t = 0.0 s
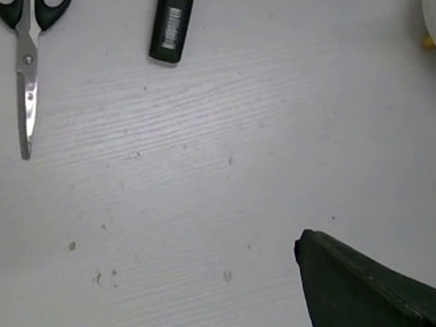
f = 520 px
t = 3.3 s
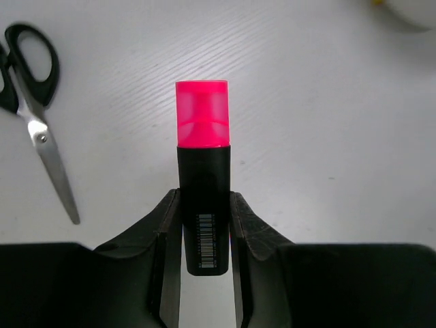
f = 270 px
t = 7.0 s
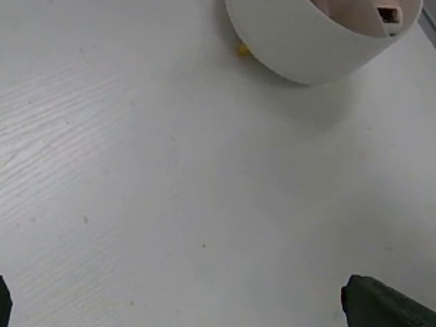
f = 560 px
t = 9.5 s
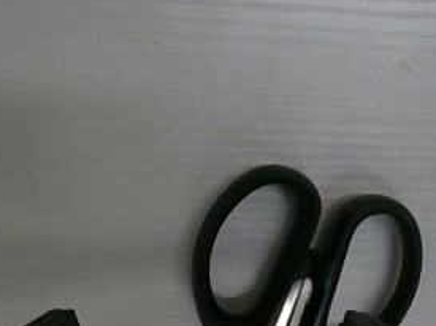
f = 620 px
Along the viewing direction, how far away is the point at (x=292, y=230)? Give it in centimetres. 16.9 cm
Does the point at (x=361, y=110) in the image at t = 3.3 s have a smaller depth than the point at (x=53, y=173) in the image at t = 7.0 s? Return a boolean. true
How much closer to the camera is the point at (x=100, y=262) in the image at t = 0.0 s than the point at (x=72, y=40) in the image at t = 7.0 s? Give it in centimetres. 8.5 cm
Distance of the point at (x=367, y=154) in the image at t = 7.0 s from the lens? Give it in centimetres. 52.1 cm
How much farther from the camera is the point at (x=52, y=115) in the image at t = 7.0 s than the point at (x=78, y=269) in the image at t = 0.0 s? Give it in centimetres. 6.0 cm
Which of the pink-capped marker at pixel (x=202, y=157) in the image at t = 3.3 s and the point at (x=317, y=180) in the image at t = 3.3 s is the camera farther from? the point at (x=317, y=180) in the image at t = 3.3 s
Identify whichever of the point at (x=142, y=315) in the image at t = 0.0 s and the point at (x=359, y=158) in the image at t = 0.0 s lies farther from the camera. the point at (x=359, y=158) in the image at t = 0.0 s
